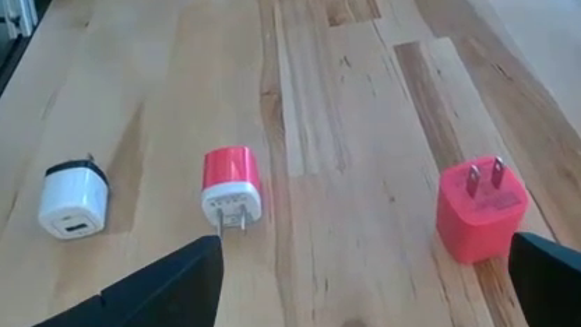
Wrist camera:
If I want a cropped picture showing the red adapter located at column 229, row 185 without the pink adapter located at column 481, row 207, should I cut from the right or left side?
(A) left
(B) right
B
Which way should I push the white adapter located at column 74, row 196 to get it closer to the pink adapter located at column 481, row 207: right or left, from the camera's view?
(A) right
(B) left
A
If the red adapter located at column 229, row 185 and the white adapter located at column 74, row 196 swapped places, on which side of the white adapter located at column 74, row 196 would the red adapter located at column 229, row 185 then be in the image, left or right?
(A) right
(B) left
B
